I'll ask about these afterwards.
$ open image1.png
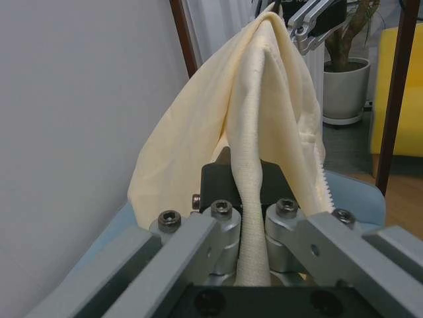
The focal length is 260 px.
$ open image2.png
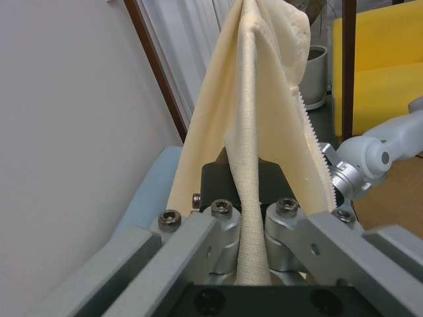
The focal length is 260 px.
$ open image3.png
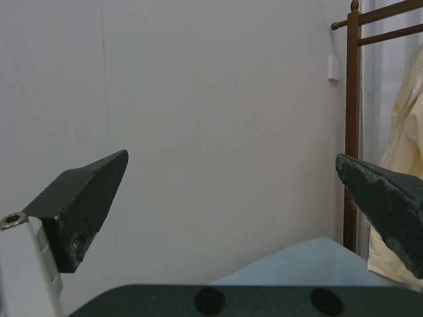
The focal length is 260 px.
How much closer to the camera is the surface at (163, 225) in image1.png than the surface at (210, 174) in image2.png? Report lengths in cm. 5 centimetres
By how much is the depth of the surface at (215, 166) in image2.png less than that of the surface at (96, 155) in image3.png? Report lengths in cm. 31 centimetres
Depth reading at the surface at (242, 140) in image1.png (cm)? 17 centimetres
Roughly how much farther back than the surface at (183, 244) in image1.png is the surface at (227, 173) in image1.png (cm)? 8 centimetres
